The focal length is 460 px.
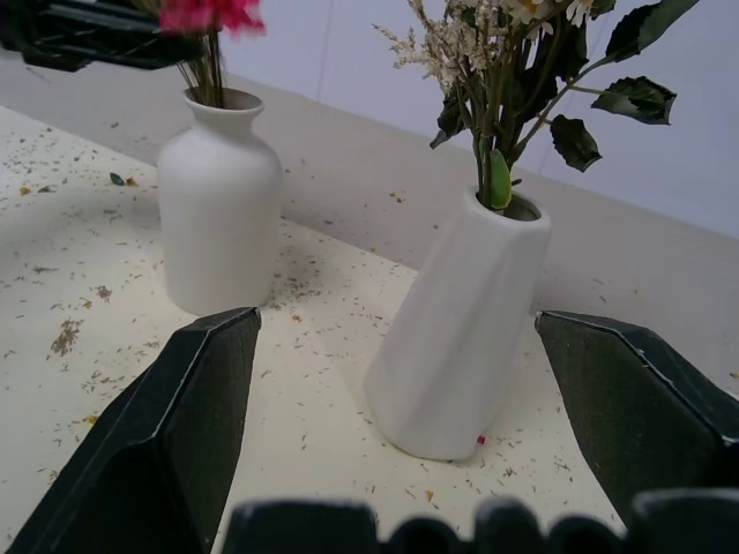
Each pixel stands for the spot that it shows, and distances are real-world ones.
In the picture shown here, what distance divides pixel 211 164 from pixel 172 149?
2.8cm

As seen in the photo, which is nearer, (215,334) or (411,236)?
(215,334)

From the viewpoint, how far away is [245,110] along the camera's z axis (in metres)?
0.246

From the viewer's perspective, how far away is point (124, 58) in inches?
8.67

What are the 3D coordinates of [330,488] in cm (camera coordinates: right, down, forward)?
(-1.6, 10.4, 22.2)

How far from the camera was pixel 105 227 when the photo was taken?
0.352m

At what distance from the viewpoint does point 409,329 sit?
0.222 meters

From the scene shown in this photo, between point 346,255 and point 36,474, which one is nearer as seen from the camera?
point 36,474

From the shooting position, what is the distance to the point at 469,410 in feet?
0.726

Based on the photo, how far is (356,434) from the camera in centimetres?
25.1

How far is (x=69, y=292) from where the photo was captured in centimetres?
28.9

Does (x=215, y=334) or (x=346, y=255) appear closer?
(x=215, y=334)

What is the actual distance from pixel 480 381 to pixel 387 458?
70 millimetres

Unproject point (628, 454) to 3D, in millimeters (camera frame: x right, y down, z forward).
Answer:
(43, 29, 73)

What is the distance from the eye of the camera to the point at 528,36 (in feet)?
0.508

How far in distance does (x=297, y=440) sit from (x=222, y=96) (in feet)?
0.639

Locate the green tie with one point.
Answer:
[497,178]

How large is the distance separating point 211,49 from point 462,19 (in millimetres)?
131
